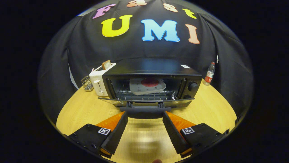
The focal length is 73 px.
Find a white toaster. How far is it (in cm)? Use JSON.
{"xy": [99, 79], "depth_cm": 27.0}
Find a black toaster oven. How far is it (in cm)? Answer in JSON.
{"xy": [153, 74], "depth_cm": 18.7}
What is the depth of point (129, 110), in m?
0.137
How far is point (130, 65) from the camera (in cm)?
26.9
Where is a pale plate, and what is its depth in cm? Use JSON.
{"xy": [137, 89], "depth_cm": 29.2}
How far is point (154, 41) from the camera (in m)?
0.537
